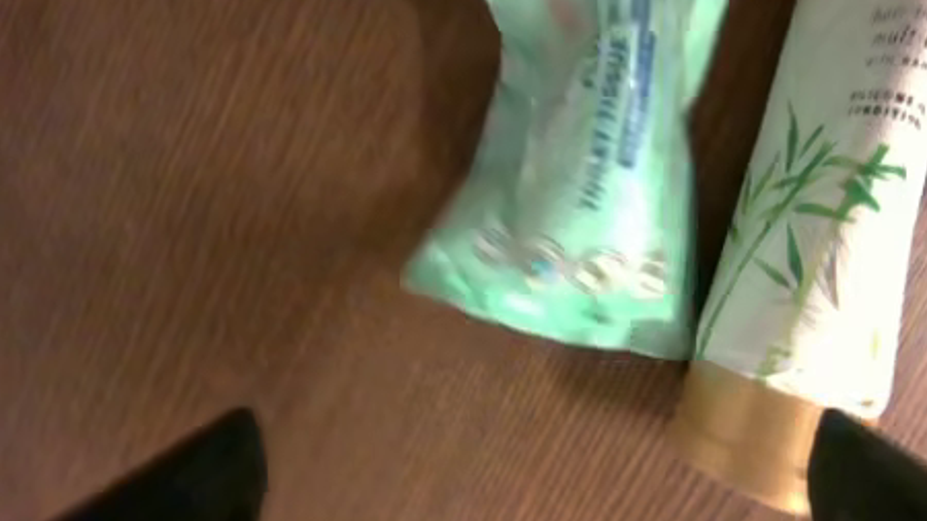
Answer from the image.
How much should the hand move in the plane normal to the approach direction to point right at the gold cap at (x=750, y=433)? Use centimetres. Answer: right 5.4 cm, down 4.6 cm
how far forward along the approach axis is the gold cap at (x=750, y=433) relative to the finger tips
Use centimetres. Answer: approximately 5.1 cm
